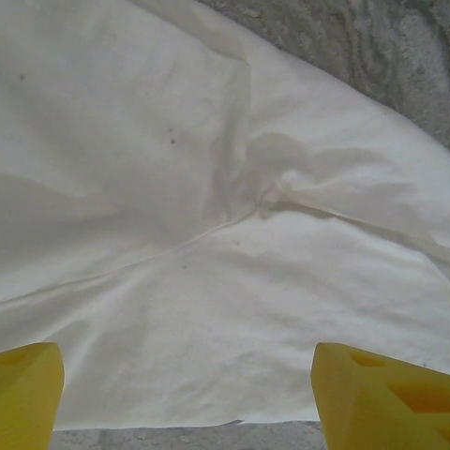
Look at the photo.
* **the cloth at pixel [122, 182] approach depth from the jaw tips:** 5 inches
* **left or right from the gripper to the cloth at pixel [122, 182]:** Left
